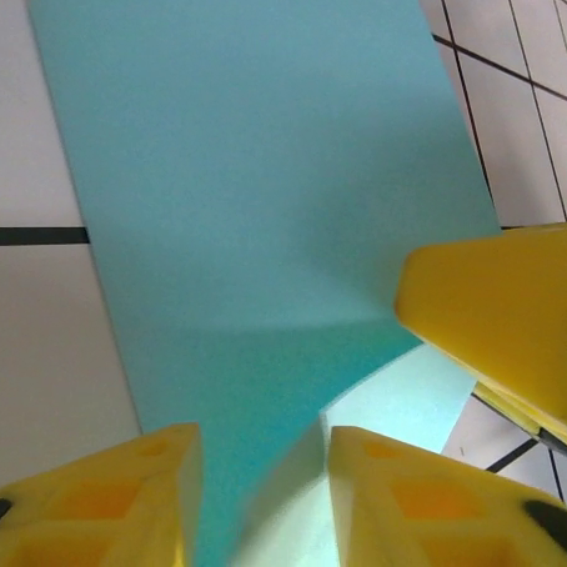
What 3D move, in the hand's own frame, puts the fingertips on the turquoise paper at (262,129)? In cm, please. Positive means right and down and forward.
[+0.0, -4.7, +6.6]
